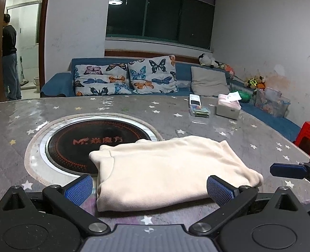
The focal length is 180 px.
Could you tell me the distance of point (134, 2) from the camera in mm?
2416

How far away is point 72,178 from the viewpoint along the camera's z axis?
26.2 cm

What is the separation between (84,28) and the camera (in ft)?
5.895

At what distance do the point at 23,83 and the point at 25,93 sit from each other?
0.844 meters

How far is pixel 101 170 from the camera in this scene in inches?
9.66

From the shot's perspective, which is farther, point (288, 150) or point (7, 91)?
point (7, 91)

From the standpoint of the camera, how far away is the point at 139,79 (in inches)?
79.99

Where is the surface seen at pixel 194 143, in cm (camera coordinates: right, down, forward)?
(8.2, 3.6, 36.2)

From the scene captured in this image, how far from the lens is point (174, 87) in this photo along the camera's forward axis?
7.217 feet

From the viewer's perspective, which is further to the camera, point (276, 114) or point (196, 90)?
point (196, 90)

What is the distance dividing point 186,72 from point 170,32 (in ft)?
3.522

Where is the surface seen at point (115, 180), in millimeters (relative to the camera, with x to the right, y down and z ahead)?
(-53, 72, 228)

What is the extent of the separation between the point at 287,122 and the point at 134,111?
1.980 metres

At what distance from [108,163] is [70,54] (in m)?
2.087

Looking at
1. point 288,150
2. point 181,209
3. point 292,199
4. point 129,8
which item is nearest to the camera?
point 292,199

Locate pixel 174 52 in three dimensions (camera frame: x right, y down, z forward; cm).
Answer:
(33.1, -119.1, 272.6)

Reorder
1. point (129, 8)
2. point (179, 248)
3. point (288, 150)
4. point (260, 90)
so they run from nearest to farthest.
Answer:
point (179, 248), point (288, 150), point (260, 90), point (129, 8)

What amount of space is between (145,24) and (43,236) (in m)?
3.147

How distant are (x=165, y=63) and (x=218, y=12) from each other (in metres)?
1.905

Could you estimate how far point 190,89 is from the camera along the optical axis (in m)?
2.377

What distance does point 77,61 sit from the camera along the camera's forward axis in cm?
185.2

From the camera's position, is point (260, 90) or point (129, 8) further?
point (129, 8)

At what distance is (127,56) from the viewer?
88.85 inches
